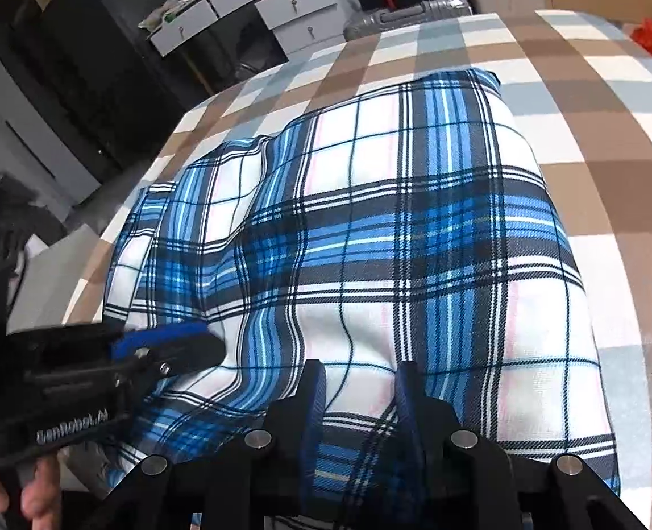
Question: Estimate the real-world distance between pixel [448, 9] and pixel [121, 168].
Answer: The distance is about 2.366 m.

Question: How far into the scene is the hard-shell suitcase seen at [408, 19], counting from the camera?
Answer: Estimated at 0.953 m.

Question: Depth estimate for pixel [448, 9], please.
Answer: The camera is 0.881 m from pixel [448, 9].

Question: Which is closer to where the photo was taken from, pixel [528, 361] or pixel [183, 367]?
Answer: Going with pixel [528, 361].

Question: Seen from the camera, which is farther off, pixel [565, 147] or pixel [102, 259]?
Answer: It's pixel [102, 259].

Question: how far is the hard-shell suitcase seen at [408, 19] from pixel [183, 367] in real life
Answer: About 1.235 m apart.

